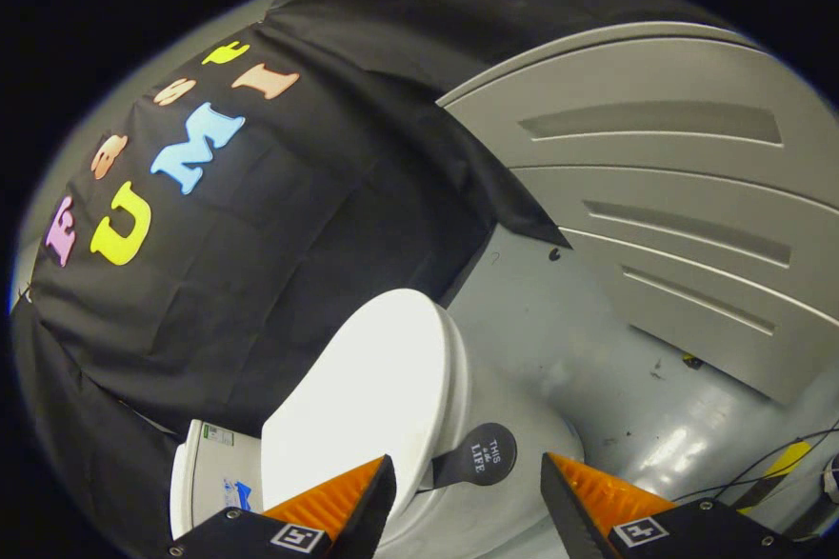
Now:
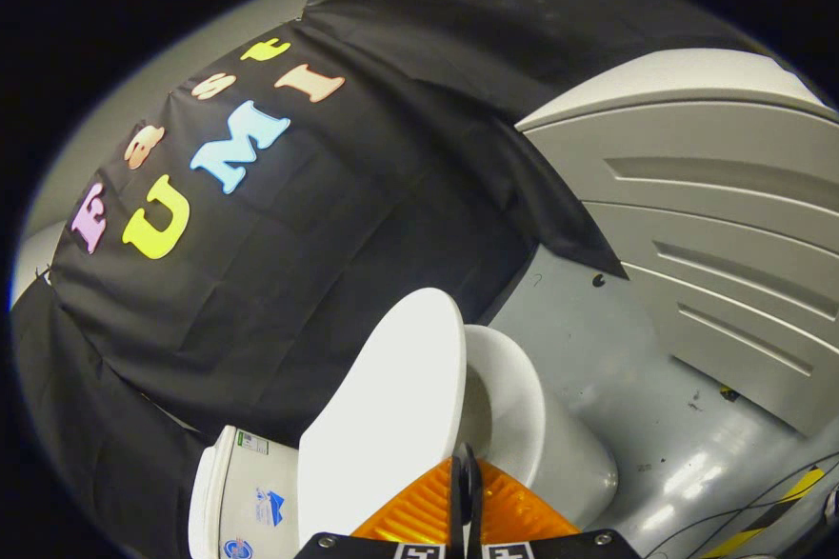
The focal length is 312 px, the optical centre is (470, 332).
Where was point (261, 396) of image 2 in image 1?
[231, 392]
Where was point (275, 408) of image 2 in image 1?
[245, 402]
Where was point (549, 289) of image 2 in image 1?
[507, 266]
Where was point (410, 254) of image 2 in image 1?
[366, 241]
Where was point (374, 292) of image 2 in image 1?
[333, 280]
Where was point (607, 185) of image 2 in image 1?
[527, 148]
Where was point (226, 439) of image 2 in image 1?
[193, 433]
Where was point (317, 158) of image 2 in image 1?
[271, 153]
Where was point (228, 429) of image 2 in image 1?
[194, 424]
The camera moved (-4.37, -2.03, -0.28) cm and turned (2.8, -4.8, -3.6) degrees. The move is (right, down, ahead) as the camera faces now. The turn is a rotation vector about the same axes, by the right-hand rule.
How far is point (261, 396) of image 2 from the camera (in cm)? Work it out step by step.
Match in image 1: (231, 392)
Lens distortion: too large to triangulate
Depth ≈ 95.9 cm
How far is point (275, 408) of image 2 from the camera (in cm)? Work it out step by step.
Match in image 1: (245, 402)
Lens distortion: too large to triangulate
Depth ≈ 99.4 cm
